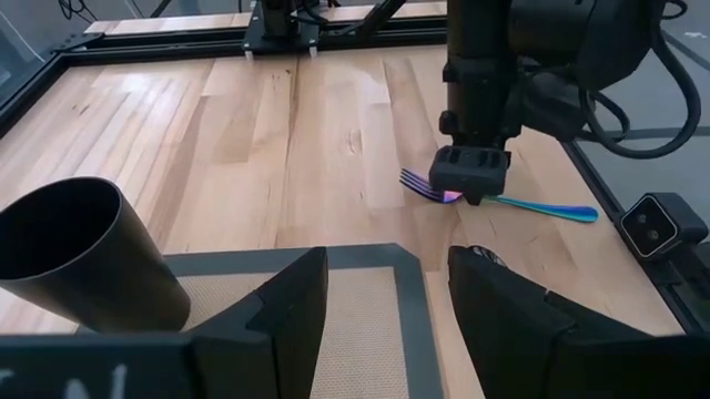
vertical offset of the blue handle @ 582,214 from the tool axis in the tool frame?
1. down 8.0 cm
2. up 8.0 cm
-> 1
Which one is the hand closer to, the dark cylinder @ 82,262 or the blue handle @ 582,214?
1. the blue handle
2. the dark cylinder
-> 2
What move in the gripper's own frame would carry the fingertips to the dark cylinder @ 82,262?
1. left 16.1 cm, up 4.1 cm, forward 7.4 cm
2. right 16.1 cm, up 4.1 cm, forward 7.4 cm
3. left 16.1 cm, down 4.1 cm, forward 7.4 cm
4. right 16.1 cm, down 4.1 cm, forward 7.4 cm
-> 3
